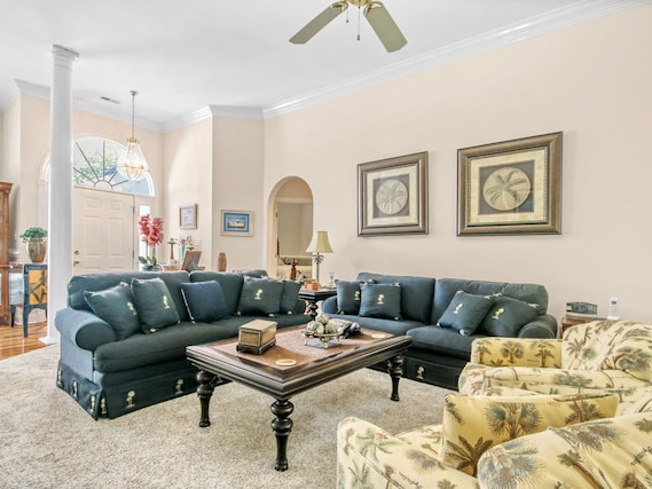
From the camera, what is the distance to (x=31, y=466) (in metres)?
1.94

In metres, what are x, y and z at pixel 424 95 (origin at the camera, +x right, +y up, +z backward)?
(1.18, 1.79, -4.52)

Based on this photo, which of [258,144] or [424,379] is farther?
[258,144]

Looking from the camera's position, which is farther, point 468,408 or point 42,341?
point 42,341

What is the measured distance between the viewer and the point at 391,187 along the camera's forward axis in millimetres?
4763

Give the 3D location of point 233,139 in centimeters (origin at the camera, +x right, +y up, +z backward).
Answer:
(-155, 175, -618)

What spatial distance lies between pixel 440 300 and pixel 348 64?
3072 millimetres

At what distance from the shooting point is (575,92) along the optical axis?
3.55 metres

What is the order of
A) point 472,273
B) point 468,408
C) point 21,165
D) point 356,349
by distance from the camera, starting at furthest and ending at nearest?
point 21,165
point 472,273
point 356,349
point 468,408

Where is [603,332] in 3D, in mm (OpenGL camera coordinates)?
(1454, -463, -1996)

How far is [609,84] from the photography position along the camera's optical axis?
3399 mm

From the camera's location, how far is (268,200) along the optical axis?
621 centimetres

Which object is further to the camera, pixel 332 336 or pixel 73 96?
pixel 73 96

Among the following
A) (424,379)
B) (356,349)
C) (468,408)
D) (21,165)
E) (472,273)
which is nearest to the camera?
(468,408)

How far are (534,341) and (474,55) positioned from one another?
3.26m

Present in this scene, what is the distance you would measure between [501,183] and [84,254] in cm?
624

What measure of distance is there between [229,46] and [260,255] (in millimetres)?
3198

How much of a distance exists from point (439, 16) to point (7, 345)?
599 cm

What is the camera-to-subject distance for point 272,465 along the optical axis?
2023mm

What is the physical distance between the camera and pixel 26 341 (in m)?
4.52

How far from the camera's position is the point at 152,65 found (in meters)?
4.76

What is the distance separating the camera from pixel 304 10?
3.61 meters

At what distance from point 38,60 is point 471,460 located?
6.11m
